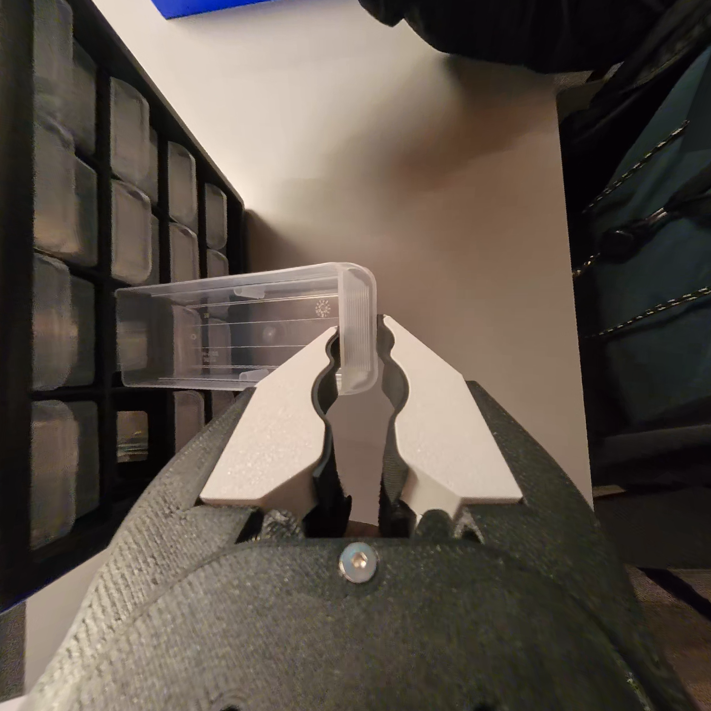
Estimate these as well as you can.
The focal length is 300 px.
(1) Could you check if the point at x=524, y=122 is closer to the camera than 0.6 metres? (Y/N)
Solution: Y.
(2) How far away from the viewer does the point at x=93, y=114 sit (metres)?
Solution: It's about 0.162 metres away.
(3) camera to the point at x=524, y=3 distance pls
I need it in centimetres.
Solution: About 24.3 centimetres from the camera.
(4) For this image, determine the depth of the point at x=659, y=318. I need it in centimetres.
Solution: It's about 29.3 centimetres away.
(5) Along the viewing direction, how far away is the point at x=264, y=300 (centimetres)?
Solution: Depth: 16.6 centimetres.
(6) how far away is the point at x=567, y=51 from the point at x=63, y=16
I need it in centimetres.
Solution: Roughly 37.3 centimetres.
